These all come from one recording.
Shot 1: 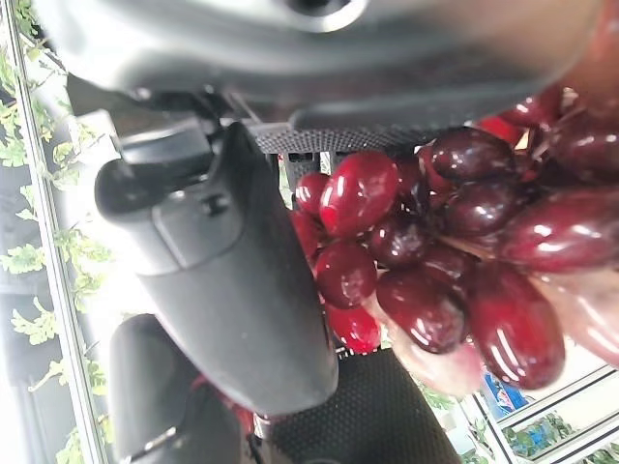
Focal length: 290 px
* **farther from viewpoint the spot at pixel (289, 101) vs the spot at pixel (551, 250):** The spot at pixel (551, 250).
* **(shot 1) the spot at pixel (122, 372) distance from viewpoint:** 8 centimetres.
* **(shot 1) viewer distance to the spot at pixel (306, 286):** 7 centimetres.
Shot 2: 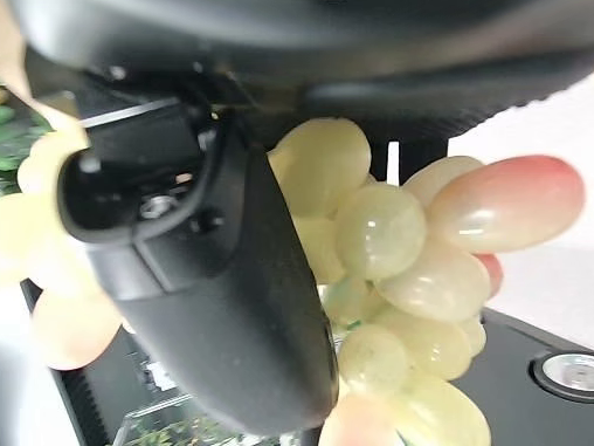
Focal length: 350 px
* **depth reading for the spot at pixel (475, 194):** 9 centimetres.
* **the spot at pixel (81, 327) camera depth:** 9 centimetres.
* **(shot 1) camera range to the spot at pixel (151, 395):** 8 centimetres.
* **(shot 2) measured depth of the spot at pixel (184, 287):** 6 centimetres.
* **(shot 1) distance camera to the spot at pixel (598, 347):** 8 centimetres.
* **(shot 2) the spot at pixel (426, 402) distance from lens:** 11 centimetres.
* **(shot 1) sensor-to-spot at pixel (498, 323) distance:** 9 centimetres.
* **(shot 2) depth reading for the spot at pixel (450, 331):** 10 centimetres.
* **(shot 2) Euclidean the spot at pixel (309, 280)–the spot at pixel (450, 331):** 5 centimetres.
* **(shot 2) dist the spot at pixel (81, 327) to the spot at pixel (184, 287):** 5 centimetres.
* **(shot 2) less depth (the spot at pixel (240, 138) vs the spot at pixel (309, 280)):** The spot at pixel (240, 138).
